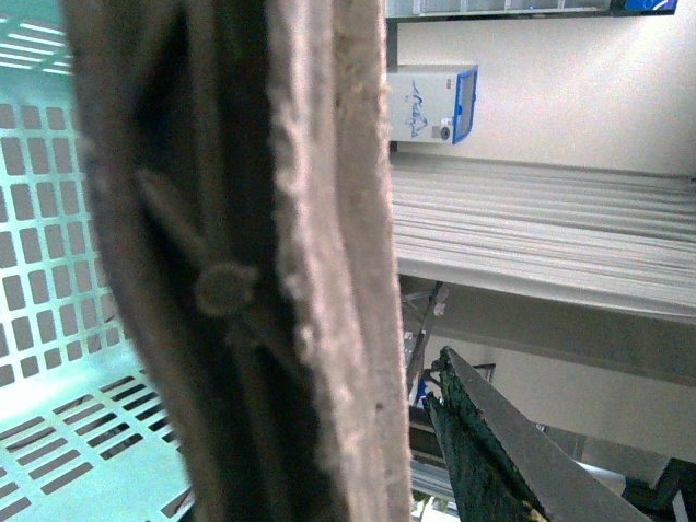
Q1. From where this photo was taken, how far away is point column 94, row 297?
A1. Roughly 317mm.

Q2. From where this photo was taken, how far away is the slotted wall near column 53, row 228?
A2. Roughly 281mm.

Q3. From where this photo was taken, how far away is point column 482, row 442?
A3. Roughly 74mm.

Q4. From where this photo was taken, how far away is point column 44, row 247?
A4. Roughly 280mm.

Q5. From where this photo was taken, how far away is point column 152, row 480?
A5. Roughly 252mm.

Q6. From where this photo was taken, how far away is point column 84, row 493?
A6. Roughly 243mm.

